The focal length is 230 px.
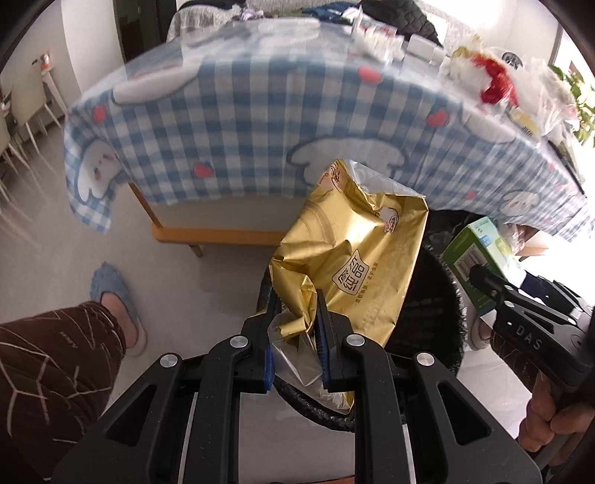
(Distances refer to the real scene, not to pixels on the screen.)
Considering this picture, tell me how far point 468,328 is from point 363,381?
2.189 ft

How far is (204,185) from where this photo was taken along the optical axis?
9.74 inches

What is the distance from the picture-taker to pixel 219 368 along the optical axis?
0.200 ft

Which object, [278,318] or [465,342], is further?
[465,342]

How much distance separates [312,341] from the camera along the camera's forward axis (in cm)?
9.2

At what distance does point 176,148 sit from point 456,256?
28.8cm

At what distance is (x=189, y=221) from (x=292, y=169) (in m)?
0.234

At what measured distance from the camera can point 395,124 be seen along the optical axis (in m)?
0.177

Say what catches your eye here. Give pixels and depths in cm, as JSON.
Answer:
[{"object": "green box", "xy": [479, 256], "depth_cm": 14.3}, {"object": "crumpled gold snack bag", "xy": [353, 253], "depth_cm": 12.6}, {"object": "black-lined trash bin", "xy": [435, 298], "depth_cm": 29.7}]

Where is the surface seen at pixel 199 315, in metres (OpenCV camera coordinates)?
(-0.225, 0.166, 0.486)

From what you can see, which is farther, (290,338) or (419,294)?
(419,294)

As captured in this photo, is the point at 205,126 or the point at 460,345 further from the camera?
the point at 460,345

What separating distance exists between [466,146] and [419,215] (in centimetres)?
14.2

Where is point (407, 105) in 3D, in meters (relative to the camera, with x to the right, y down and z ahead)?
(0.099, -0.123, 0.158)

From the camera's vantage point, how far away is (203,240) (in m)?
0.392

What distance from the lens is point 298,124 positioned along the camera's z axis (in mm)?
186

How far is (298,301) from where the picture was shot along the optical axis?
0.095 m

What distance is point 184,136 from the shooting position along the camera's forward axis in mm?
188
